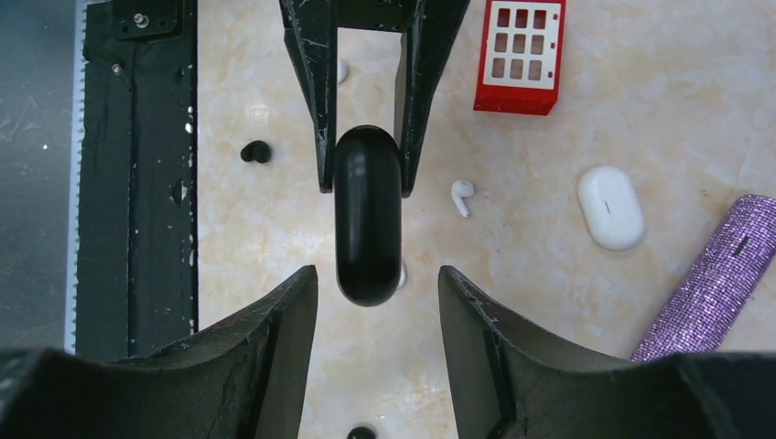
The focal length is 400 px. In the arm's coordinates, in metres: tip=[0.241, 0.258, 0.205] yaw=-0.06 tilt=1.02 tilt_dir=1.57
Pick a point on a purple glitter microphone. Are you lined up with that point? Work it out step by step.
Purple glitter microphone: at (694, 322)
Where the gripper would land if it went straight down: (377, 276)
Offset right in the image: about 0.205 m
Offset up in the image: about -0.031 m
Image right, in the arm's axes = (cos(yaw), sin(yaw)) = (cos(-0.06), sin(-0.06)) = (0.998, -0.060)
Image up, in the arm's axes = (-sin(yaw), cos(yaw)) = (0.060, 0.998)
Move = offset right * image right + offset up * image up = 0.205 * (0.998, -0.060) + (-0.031) * (0.060, 0.998) = (0.203, -0.043) m
Target = tip + move = (0.241, 0.258) + (0.203, -0.043) = (0.444, 0.215) m
Length of the move = sqrt(0.203^2 + (-0.043)^2) = 0.208 m
Lined up (within 0.02 m)? 0.208 >= 0.02, so no
